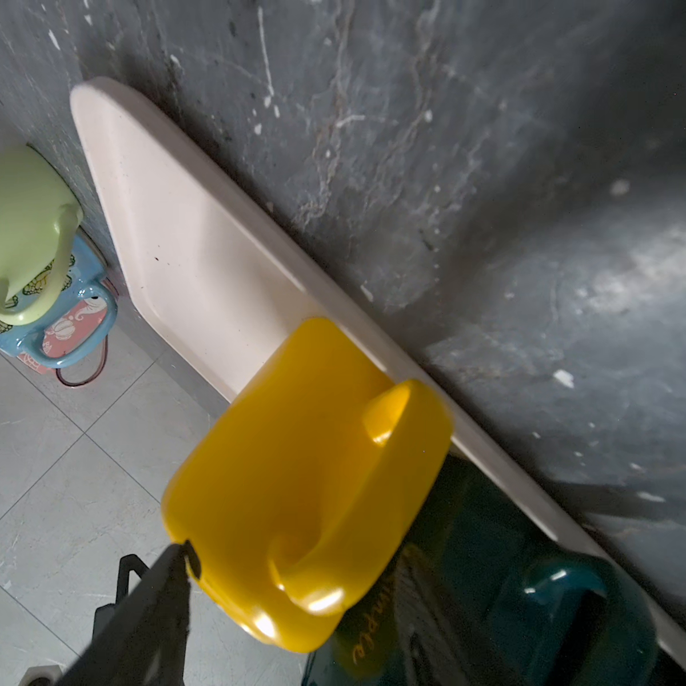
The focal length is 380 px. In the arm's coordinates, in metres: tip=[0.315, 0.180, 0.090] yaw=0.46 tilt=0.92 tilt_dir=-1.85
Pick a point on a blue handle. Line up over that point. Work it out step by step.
Blue handle: pixel (93, 291)
Where the gripper would land: (297, 549)
Error right in the image ~ -0.280 m
Error up in the image ~ -0.202 m, after correcting for the viewing angle (in raw pixels, the point is above the landing spot)
Image right, in the arm's axes = (cos(yaw), sin(yaw)) = (cos(0.46), sin(0.46)) = (0.896, 0.444)
Image up, in the arm's axes = (-sin(yaw), cos(yaw)) = (-0.444, 0.896)
Move = error right * image right + error up * image up = -0.280 * (0.896, 0.444) + (-0.202) * (-0.444, 0.896) = (-0.161, -0.305) m
Goal = tip + move = (0.315, 0.180) + (-0.161, -0.305) = (0.154, -0.125) m
Length of the move = sqrt((-0.161)**2 + (-0.305)**2) = 0.345 m
Lined up before moving (within 0.02 m)? 0.345 >= 0.02, so no
